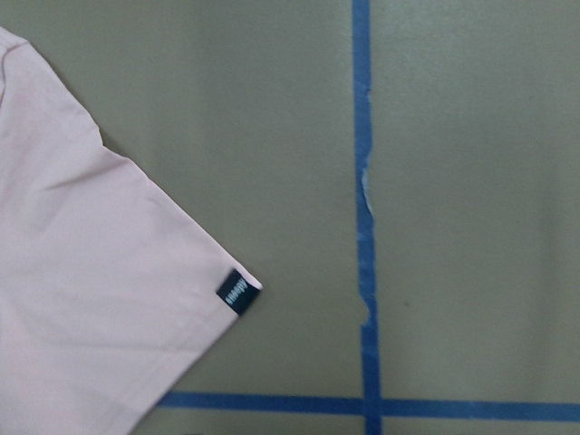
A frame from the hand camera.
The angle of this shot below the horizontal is 81°.
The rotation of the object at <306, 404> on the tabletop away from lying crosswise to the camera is 2°.
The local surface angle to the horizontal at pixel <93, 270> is 1°.
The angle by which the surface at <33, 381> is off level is 24°.
